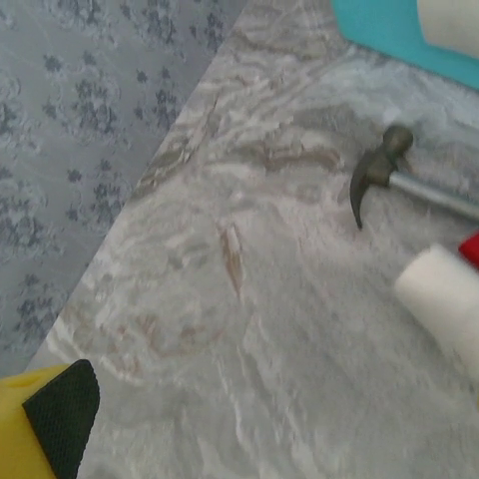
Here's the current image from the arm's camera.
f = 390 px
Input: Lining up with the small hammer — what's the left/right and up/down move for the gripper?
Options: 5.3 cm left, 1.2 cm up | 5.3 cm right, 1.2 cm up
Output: 5.3 cm right, 1.2 cm up
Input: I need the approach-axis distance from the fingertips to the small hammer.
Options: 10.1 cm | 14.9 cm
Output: 14.9 cm
